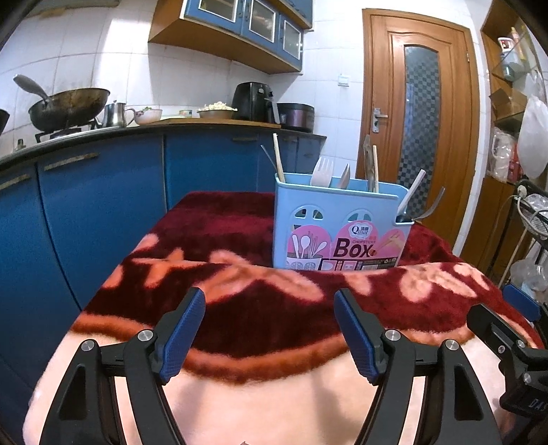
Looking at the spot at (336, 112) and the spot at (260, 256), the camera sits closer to the spot at (260, 256).
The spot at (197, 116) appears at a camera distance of 1.150m.
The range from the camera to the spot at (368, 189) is 0.284m.
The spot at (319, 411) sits 0.103m from the camera.
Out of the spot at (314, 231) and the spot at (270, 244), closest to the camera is the spot at (314, 231).
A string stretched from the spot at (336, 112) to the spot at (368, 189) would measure 1.405m.
